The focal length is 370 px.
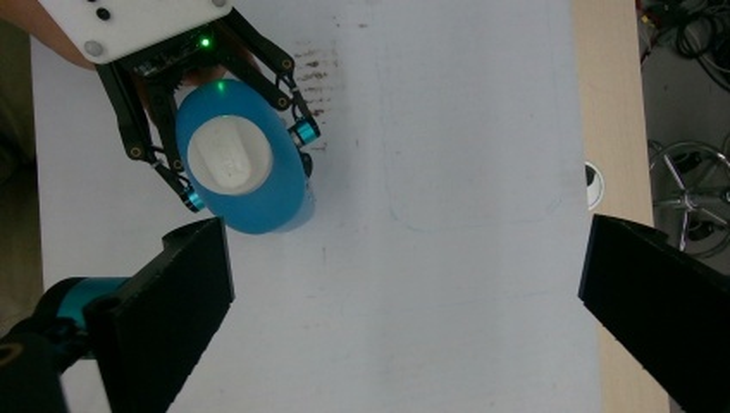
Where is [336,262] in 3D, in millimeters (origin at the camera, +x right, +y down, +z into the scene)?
(-24, 50, 340)

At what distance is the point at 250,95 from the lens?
0.186m

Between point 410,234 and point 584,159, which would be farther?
point 584,159

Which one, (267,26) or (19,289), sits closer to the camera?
(267,26)

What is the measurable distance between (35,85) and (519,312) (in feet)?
1.567

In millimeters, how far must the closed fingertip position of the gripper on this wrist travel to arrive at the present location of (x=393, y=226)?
236

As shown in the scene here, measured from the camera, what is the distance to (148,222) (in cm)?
32.5

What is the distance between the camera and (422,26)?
14.13 inches

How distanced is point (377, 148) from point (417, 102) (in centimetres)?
5.9

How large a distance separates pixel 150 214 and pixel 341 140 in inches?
7.12

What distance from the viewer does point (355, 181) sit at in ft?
1.136

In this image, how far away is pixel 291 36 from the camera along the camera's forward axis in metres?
0.345

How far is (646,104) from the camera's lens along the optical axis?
1069mm

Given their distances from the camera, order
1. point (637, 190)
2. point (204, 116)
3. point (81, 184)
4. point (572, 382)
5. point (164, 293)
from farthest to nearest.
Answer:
point (637, 190)
point (572, 382)
point (81, 184)
point (204, 116)
point (164, 293)

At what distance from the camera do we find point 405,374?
1.114ft

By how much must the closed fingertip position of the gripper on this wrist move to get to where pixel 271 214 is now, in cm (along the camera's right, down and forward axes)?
(-5.4, -0.5, 6.9)

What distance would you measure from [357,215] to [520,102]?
0.648 ft

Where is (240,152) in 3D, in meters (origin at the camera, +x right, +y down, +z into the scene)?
(-0.048, -0.021, 0.146)

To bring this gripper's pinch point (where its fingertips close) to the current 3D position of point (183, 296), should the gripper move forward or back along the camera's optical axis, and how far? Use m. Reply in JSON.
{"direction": "back", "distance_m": 0.038}

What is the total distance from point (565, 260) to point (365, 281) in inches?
7.77

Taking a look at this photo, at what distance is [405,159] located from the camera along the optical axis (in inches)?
13.86

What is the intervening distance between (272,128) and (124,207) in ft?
0.722

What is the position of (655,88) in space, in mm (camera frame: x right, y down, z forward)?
(846, -343, 1074)

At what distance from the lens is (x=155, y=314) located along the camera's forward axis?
0.214 ft

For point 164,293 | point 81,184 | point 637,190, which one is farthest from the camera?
point 637,190

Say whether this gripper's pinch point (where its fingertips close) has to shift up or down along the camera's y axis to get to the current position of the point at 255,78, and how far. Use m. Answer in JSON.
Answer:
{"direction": "up", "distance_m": 0.083}

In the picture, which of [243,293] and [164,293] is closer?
[164,293]
